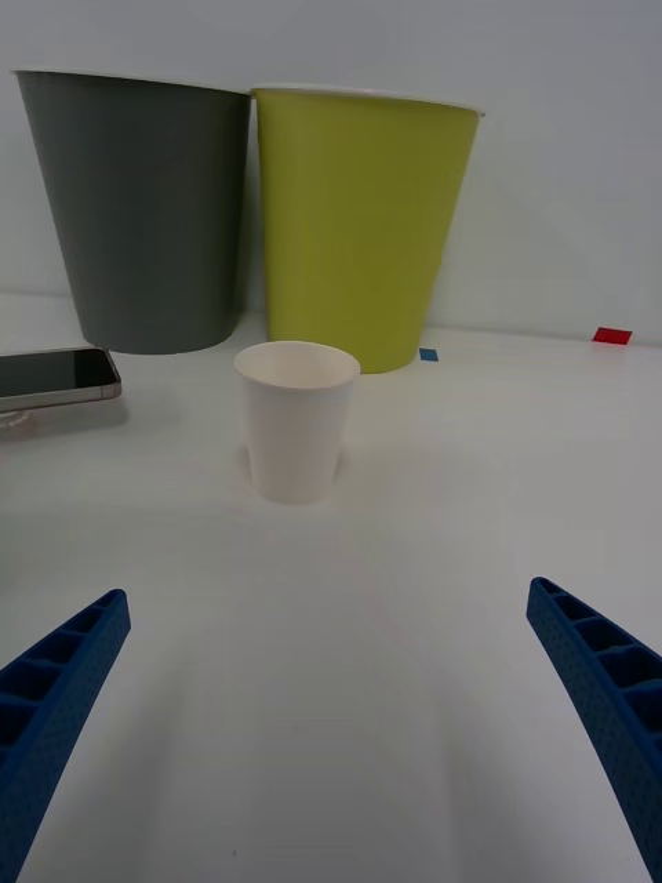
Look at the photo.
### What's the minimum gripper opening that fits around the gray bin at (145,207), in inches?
6.6 in

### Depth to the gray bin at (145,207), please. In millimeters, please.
454 mm

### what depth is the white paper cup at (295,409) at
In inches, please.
11.3 in

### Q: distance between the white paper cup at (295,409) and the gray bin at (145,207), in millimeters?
282 mm

